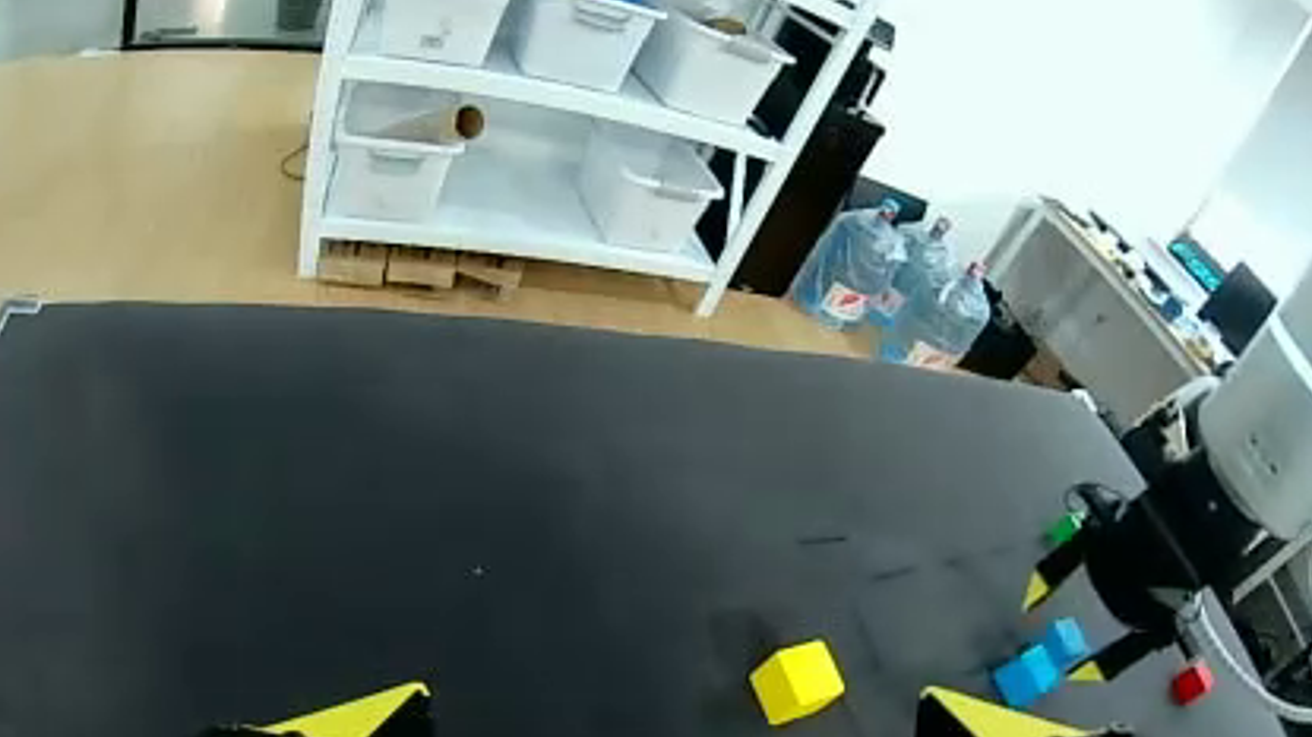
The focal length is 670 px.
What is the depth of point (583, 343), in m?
0.447
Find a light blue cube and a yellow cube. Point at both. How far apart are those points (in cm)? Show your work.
Light blue cube: pixel (1066, 643), depth ≈ 38.1 cm
Yellow cube: pixel (801, 678), depth ≈ 30.2 cm
Offset across the image ≈ 20.7 cm
Depth offset = 38.1 − 30.2 = 7.9 cm
Straight-line distance = √(offset across the image² + depth offset²) = √(20.7² + 7.9²) = 22.2 cm
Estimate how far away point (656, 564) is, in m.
0.349
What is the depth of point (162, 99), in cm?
161.0
